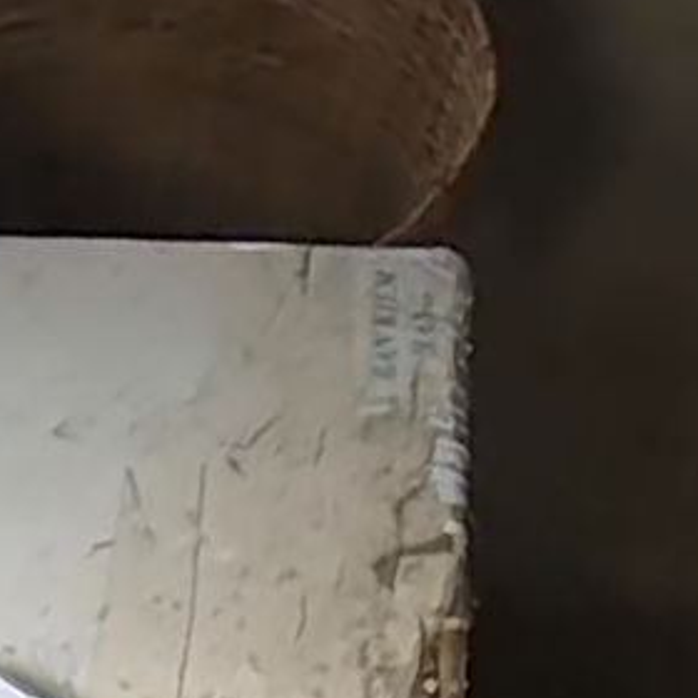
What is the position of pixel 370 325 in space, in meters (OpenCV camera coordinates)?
(0.011, -0.013, 0.860)

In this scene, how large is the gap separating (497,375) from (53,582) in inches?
42.92

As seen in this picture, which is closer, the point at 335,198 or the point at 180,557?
the point at 180,557

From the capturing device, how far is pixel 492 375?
5.760 ft

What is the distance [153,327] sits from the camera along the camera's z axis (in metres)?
0.853

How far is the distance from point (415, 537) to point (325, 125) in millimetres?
1102

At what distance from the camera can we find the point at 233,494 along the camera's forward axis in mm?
762

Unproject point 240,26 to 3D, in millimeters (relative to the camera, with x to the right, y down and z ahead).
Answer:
(-132, -384, 1845)

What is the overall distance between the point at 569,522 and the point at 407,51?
0.543 metres

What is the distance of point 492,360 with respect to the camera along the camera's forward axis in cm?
176.2

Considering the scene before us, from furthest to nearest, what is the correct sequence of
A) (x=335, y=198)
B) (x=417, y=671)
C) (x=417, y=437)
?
(x=335, y=198), (x=417, y=437), (x=417, y=671)

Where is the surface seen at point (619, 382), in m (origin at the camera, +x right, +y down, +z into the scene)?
(0.314, 0.042, 1.817)

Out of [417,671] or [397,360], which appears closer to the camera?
[417,671]

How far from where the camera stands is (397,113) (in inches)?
67.27

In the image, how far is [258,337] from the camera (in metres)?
0.849

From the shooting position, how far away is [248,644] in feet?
2.273

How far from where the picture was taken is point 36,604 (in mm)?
707

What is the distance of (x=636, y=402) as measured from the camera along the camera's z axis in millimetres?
1808

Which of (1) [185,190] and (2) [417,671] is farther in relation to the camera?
(1) [185,190]

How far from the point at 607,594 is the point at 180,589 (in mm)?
1024

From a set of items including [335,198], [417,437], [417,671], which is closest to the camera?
[417,671]

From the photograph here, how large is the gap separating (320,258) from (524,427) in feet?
2.867

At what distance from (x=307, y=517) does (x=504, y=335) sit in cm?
106.5
